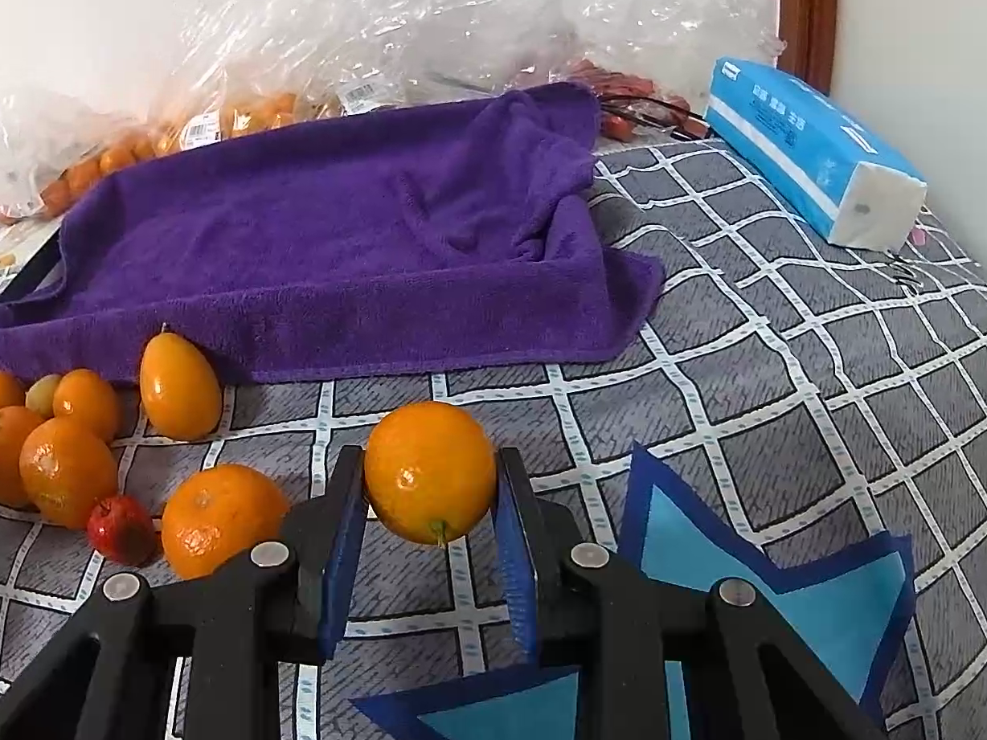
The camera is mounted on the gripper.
If one sentence says the grey checked cover seen at 766,414 is not left of centre and another says the grey checked cover seen at 766,414 is not right of centre, which sentence is wrong, the second or the first?
the second
Which direction, left or right, would the blue tissue pack need to go to end up on the other side of the glossy orange citrus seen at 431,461 as seen by the camera?
left
Which side of the blue tissue pack is the inner side, facing the glossy orange citrus, in the image, right or left?
left
If a hand at the photo's centre retreats from the small red fruit seen at 119,526, does it go left or right?
right
